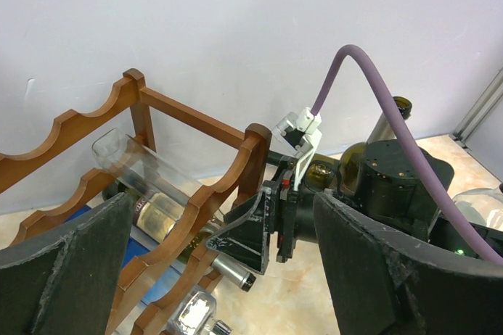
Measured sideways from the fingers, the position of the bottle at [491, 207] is 33.1 cm right.
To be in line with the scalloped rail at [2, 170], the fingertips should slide 23.2 cm left.
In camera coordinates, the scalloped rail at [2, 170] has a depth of 32.8 cm.
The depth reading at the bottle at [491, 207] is 38.1 cm.
